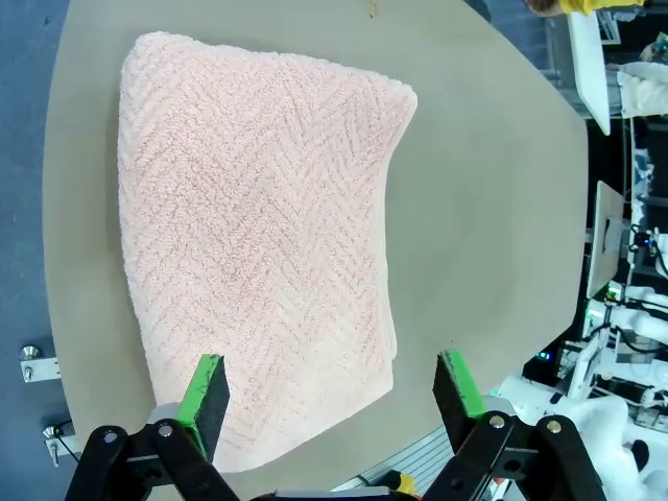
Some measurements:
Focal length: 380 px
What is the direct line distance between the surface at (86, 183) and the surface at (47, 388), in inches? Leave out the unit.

37.8

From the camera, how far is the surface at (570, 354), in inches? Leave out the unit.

100.3

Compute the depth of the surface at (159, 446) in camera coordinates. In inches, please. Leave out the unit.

3.2

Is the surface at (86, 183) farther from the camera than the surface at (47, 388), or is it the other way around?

surface at (47, 388)

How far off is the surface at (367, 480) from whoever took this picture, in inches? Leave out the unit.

25.3

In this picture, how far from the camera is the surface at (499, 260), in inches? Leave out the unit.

21.1

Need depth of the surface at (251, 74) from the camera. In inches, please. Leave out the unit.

7.6

